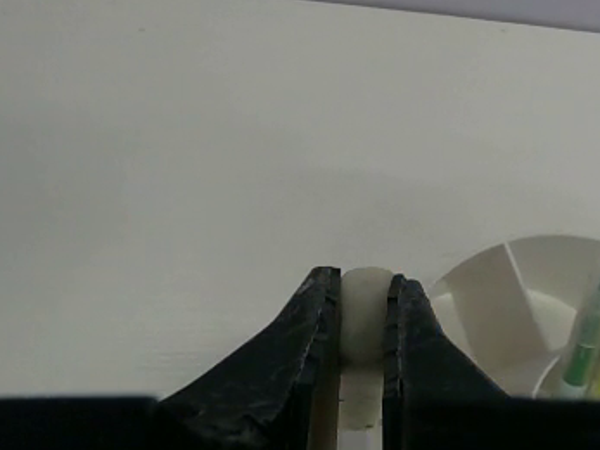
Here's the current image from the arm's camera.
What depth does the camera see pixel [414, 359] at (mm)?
It's 95mm away.
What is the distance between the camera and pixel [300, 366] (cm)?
Roughly 9.5cm from the viewpoint.
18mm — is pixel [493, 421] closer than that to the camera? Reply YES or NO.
NO
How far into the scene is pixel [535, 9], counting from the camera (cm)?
37.8cm.
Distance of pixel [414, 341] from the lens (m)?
Pixel [414, 341] sits about 0.102m away.
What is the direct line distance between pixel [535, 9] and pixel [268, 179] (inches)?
About 7.3in.
